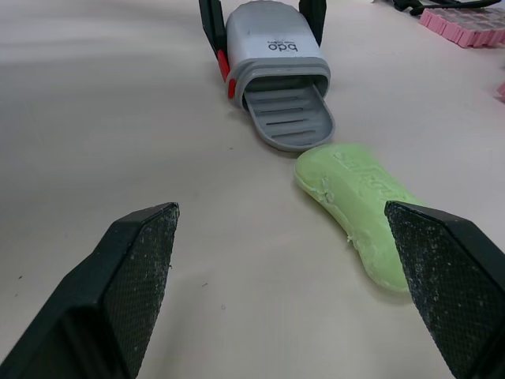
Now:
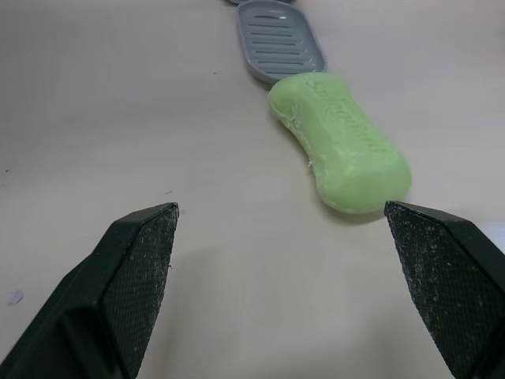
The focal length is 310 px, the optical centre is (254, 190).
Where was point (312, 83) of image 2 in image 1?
[340, 155]
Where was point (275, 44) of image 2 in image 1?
[287, 117]
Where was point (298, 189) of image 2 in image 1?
[342, 268]
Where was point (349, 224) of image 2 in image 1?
[404, 304]
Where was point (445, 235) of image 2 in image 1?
on the gripper
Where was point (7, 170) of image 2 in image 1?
[22, 275]
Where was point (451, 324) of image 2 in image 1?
on the gripper
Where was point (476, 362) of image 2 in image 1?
on the gripper
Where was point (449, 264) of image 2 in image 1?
on the gripper
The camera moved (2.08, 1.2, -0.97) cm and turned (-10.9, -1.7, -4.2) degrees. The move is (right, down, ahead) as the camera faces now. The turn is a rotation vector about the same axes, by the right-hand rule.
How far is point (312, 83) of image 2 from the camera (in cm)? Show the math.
Same point in image 1: (340, 155)
Lens distortion: small
Corrected for the turn = (340, 155) rotated by (10.9, 1.7, 4.2) degrees = (358, 100)
Parallax in x = 358 - 312 = 46 px
Pixels from centre = 358 - 254 = 104 px
Depth = (focal length * move right - pixels from centre * move ahead) / parallax = (310 * 2.08 - 104 * (-0.97)) / 46 = (644.8 - (-100.88)) / 46 = 745.68 / 46 = 16.2 cm
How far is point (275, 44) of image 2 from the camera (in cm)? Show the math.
Same point in image 1: (287, 117)
Lens distortion: small
Corrected for the turn = (287, 117) rotated by (10.9, 1.7, 4.2) degrees = (307, 54)
Parallax in x = 307 - 275 = 32 px
Pixels from centre = 307 - 254 = 53 px
Depth = (focal length * move right - pixels from centre * move ahead) / parallax = (310 * 2.08 - 53 * (-0.97)) / 32 = (644.8 - (-51.41)) / 32 = 696.21 / 32 = 21.8 cm
